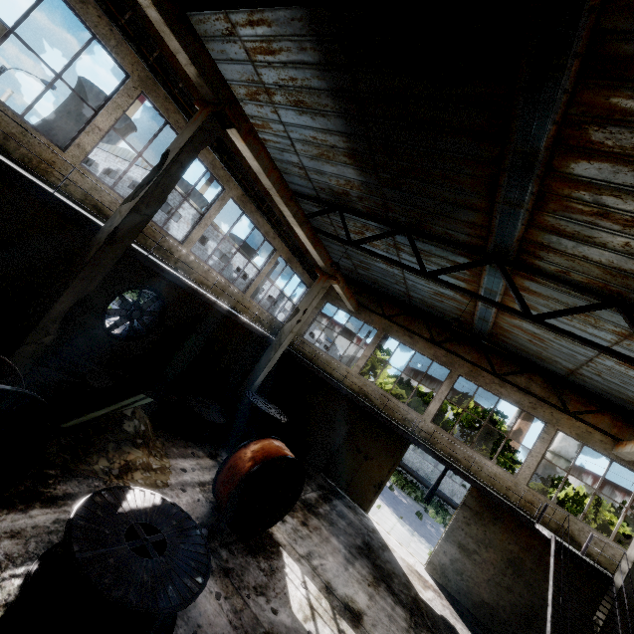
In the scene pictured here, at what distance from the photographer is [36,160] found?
7.65m

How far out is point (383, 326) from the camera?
17026 millimetres

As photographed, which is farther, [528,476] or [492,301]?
[528,476]

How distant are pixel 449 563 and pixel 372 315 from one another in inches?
441

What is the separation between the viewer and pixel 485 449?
26.7m

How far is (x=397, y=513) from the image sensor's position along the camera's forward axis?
63.5ft

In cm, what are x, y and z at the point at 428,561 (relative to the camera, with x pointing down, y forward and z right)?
(976, 1269, 444)

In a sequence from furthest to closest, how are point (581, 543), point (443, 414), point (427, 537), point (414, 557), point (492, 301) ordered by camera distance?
point (443, 414) → point (427, 537) → point (414, 557) → point (581, 543) → point (492, 301)

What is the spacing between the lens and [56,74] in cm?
730

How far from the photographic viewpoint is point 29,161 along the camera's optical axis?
24.8 ft

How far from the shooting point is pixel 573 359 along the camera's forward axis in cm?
1156

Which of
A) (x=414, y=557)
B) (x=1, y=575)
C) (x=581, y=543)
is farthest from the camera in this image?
(x=414, y=557)

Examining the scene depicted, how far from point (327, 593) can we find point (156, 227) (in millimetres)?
11363

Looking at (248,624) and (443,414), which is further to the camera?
(443,414)

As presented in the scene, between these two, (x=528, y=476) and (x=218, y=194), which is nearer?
(x=218, y=194)

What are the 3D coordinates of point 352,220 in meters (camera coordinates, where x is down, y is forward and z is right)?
(-3.77, 12.41, 1.39)

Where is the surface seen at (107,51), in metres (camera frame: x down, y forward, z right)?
(-6.48, 7.78, -5.10)

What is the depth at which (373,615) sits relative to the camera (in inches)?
308

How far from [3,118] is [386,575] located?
15.8 metres

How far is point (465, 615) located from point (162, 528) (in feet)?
39.9

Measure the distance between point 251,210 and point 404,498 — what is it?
23547 millimetres

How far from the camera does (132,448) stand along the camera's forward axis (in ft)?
24.5

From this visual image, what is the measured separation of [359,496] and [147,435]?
412 inches
